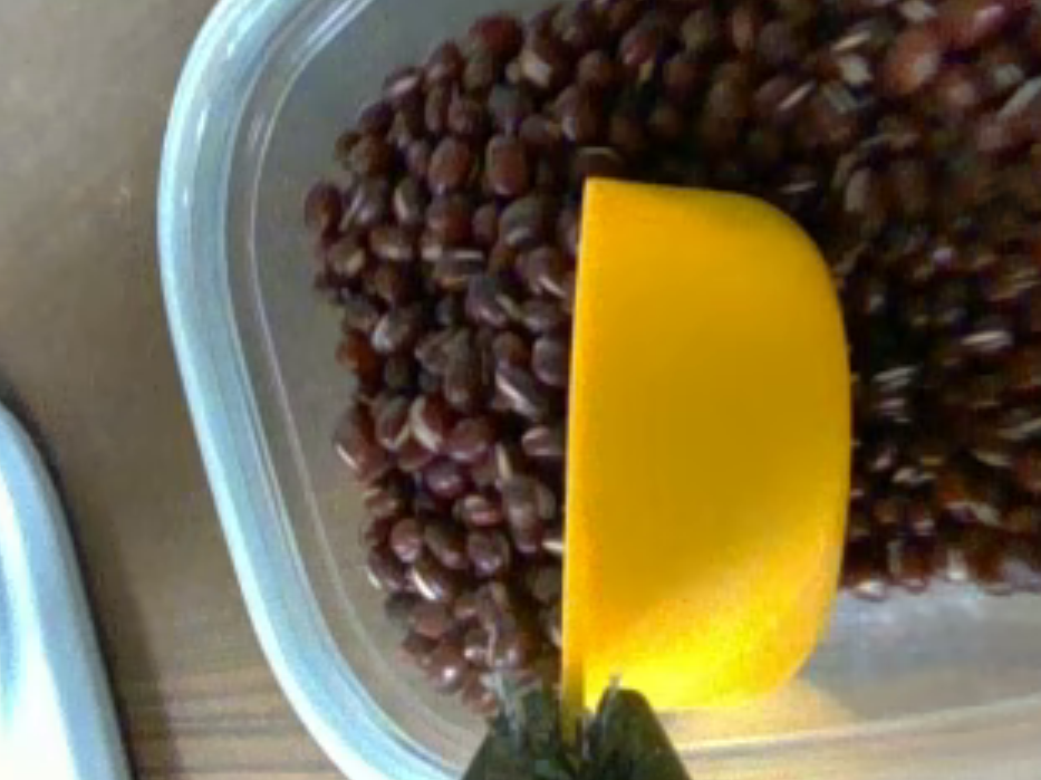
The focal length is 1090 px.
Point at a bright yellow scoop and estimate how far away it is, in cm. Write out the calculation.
Position in the image: (711, 346)
Opposite edges: (701, 705), (716, 196)
Span in pixels = √((716 - 701)² + (705 - 196)²) = 509 px
Actual span ≈ 5.4 cm
Distance from the camera = focal length · actual span / span in pixels = 1090 · 5.4 / 509 = 11.6 cm
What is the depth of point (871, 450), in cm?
13.6
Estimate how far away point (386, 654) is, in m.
0.15
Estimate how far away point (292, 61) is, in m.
0.15
